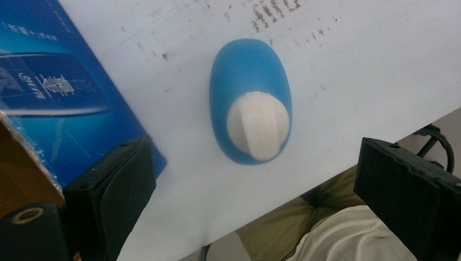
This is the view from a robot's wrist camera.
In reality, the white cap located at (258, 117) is 32 millimeters wide.
